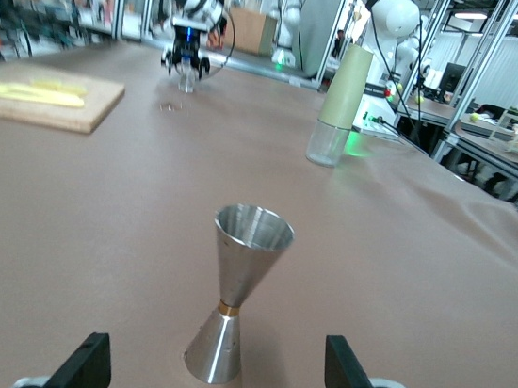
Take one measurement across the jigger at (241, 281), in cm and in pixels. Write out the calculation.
Actual span ≈ 12.2 cm
Edges: (219, 382), (259, 207)
Apparent span = √((259 − 219)² + (382 − 207)²) = 180 px
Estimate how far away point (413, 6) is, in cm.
101.4
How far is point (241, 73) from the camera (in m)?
1.782
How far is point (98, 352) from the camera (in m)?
0.139
